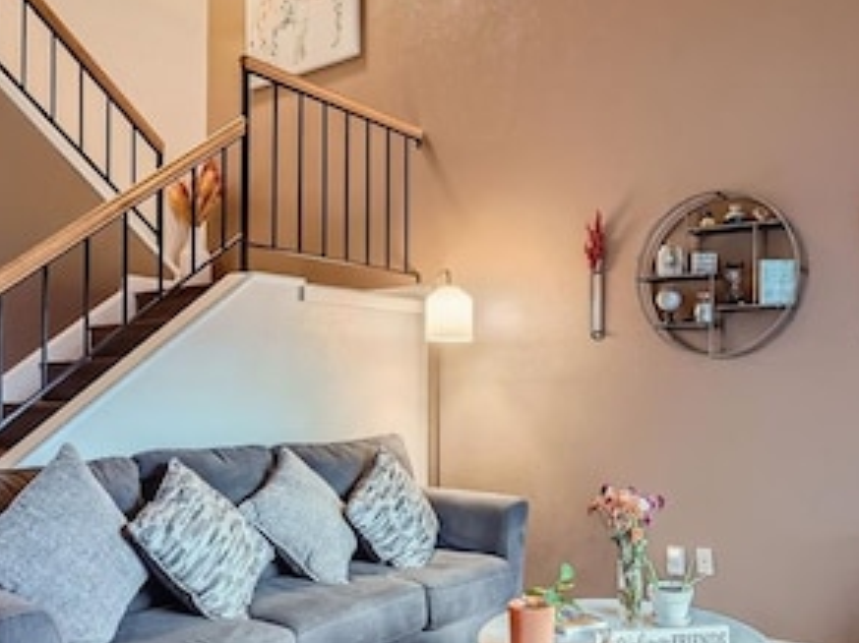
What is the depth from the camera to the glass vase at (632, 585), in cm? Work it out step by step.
Opposite edges: (632, 538), (634, 622)
Real size across the view ≈ 24.4 cm
Apparent size = √((634 - 632)² + (622 - 538)²) = 84 px
Focal length ≈ 860 px
Distance from the camera = focal length · real size / apparent size = 860 · 24.4 / 84 = 249.8 cm
